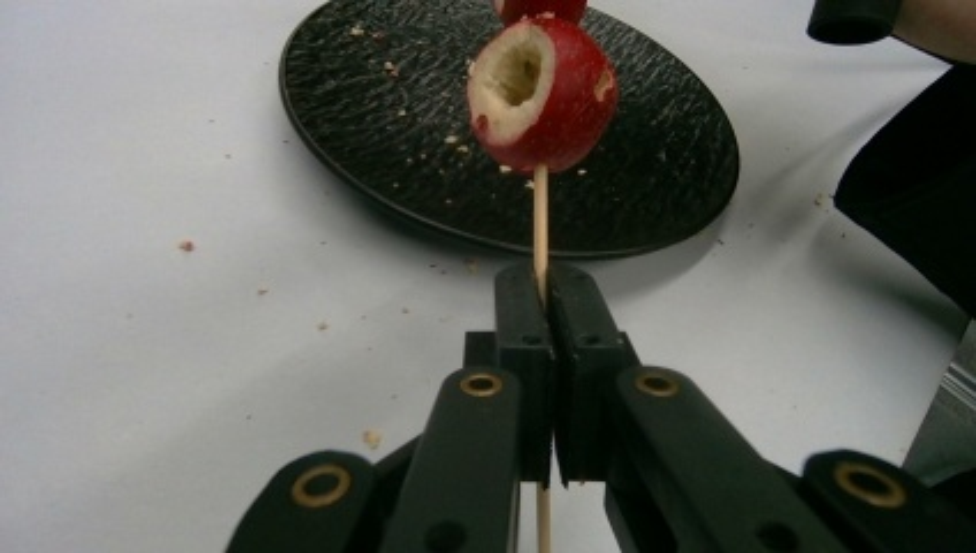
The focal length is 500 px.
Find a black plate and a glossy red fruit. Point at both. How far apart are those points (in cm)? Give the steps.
Black plate: pixel (378, 54), depth: about 23.7 cm
Glossy red fruit: pixel (544, 93), depth: about 8.7 cm
Offset in the image plane: about 9.6 cm
Depth offset = 23.7 - 8.7 = 15.0 cm
Straight-line distance = sqrt(offset in the image plane^2 + depth offset^2) = sqrt(9.6^2 + 15.0^2) = 17.8 cm
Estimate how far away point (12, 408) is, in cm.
12.9
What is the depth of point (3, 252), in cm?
15.5
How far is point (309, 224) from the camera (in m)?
0.18
